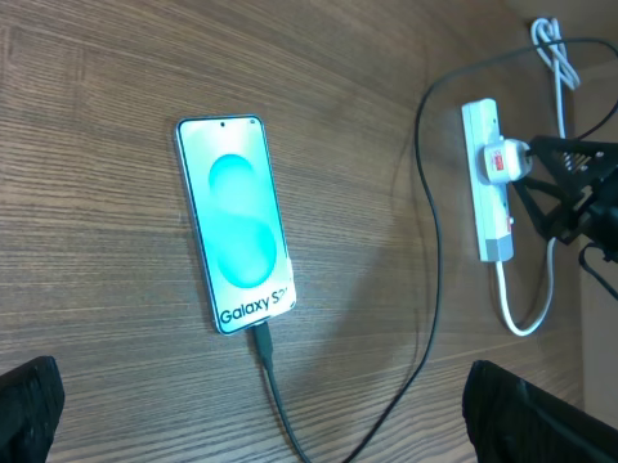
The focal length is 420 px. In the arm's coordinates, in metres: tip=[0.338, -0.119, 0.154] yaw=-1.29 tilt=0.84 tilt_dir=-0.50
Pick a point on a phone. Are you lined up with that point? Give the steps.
Phone: at (222, 140)
Spot straight below the gripper: (76, 315)
Gap right in the picture ≈ 0.084 m
Gap up in the picture ≈ 0.113 m
Picture right, in the arm's axes = (cos(yaw), sin(yaw)) = (cos(-1.29), sin(-1.29)) = (0.277, -0.961)
Picture up, in the arm's axes = (-sin(yaw), cos(yaw)) = (0.961, 0.277)
Move = gap right × picture right + gap up × picture up = 0.084 × (0.277, -0.961) + 0.113 × (0.961, 0.277) = (0.132, -0.049) m
Target = tip + move = (0.338, -0.119) + (0.132, -0.049) = (0.470, -0.168) m
Distance to move = √(0.132² + (-0.049)²) = 0.141 m
Lined up (within 0.02 m)? 0.141 ≥ 0.02, so no
